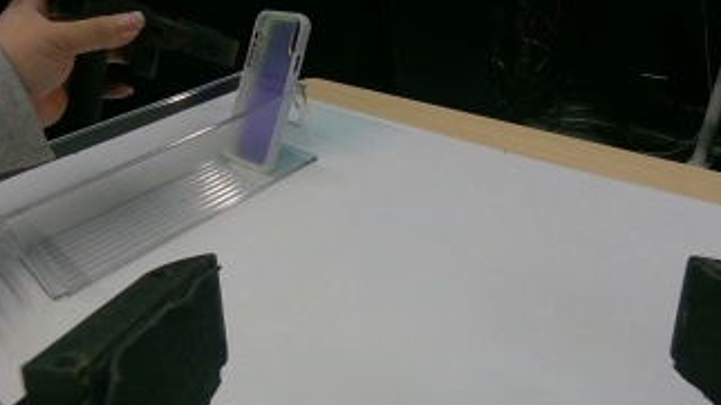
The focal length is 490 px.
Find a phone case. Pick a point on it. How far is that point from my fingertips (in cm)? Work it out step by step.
Where the fingertips would meet: pixel (443, 271), depth ~ 11.2 cm
Phone case: pixel (281, 25), depth ~ 44.9 cm
Ahead = object depth - fingertip depth = 44.9 - 11.2 = 33.7 cm
Right of the fingertips ~ -12.3 cm
Down from the fingertips ~ -20.8 cm
Straight-line distance = sqrt(ahead**2 + right**2 + down**2) = sqrt(33.7**2 + (-12.3)**2 + (-20.8)**2) = 41.5 cm
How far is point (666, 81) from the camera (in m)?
1.695
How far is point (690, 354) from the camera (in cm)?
8.7
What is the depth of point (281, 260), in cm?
35.7
